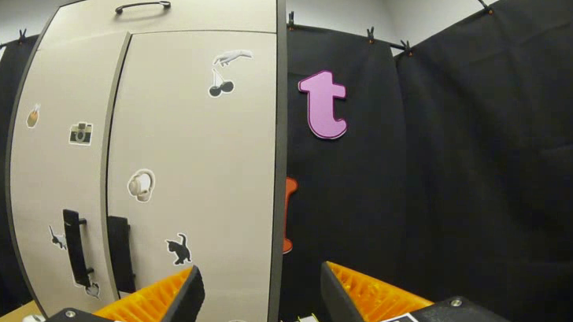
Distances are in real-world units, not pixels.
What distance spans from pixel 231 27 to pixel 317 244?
0.886 m

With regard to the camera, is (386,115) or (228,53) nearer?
(228,53)

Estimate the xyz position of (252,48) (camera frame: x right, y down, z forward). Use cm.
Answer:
(-5.8, -23.3, 41.5)

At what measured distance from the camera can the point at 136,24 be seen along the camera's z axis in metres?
0.366

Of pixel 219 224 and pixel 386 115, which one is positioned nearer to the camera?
pixel 219 224

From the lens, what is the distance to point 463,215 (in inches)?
32.28

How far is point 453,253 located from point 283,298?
2.397ft

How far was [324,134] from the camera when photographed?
1.030 m

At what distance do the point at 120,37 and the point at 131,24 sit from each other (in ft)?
0.173

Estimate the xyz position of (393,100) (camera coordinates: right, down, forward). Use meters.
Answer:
(0.559, -0.344, 1.186)

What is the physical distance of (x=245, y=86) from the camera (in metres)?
0.398

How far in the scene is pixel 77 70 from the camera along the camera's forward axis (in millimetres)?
310

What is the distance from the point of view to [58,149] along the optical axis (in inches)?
11.30

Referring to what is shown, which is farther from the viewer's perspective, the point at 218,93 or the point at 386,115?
the point at 386,115

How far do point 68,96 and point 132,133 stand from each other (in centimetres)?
16.1

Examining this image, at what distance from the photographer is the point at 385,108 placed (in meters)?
1.158

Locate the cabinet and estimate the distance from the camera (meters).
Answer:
(161, 175), 0.341 meters

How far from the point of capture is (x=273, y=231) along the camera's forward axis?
37.8 centimetres
